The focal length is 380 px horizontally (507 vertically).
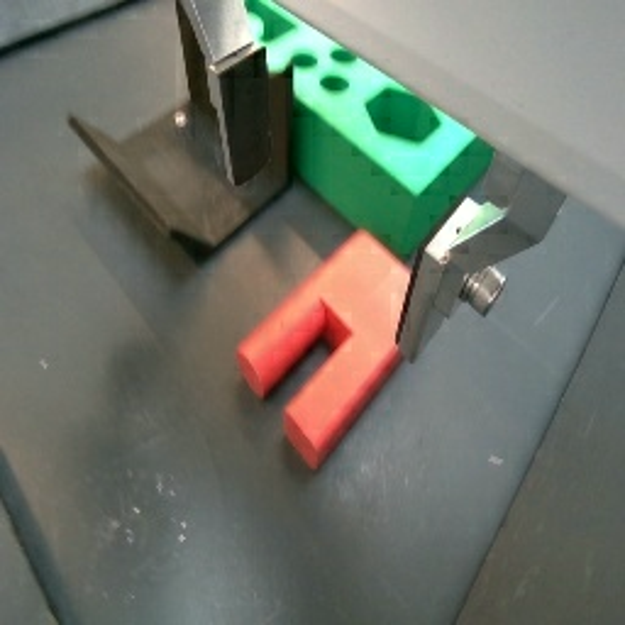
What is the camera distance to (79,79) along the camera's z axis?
0.350 metres

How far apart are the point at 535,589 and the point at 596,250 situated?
212 millimetres

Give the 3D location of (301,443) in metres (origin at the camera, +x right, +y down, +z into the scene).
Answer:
(-0.002, 0.049, 0.190)

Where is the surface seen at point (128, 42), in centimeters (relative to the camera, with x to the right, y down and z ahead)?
(-18.0, -20.5, 38.3)

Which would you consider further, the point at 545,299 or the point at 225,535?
the point at 545,299

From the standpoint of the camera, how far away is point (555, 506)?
0.171m

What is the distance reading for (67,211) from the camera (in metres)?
0.273

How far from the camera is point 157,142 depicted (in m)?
0.300

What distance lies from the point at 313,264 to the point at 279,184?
5.9cm

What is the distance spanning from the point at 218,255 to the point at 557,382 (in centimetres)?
22.2

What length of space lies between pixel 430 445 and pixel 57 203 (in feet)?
0.927

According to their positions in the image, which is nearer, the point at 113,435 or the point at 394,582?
the point at 394,582

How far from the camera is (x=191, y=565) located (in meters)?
0.174

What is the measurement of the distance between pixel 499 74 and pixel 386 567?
166 mm

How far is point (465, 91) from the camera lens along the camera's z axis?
68 mm

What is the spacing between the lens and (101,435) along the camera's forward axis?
0.200 meters

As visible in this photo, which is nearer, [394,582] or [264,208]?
[394,582]

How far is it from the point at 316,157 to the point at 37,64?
11.35 inches

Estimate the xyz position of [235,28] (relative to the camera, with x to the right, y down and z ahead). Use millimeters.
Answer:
(-26, -80, 142)

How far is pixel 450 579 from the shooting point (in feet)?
0.578

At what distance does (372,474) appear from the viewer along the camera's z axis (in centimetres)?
19.7

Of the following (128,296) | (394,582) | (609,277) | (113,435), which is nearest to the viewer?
(394,582)

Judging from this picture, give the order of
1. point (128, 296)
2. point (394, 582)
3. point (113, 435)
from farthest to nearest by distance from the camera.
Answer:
point (128, 296), point (113, 435), point (394, 582)
